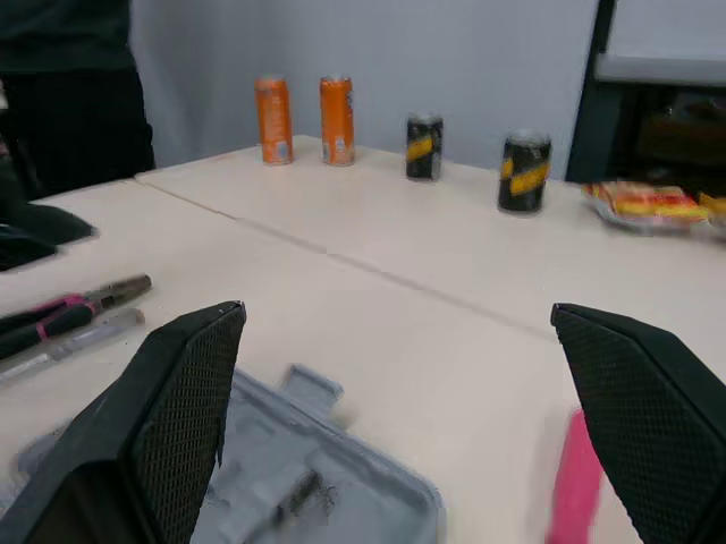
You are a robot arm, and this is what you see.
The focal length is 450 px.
Prompt: The pliers at (x=79, y=303) — depth?
Response: 36.2 cm

Prompt: what depth is point (x=112, y=325) at
Response: 34.8 cm

Prompt: Looking at this photo, is point (x=439, y=127) or point (x=246, y=449) farther from where the picture was taken?
Response: Point (x=439, y=127)

Prompt: camera to point (x=674, y=467) distance pls
Response: 6.4 cm

Prompt: Measure point (x=674, y=467) to the pliers at (x=79, y=303), straight line.
Response: 41.1 cm

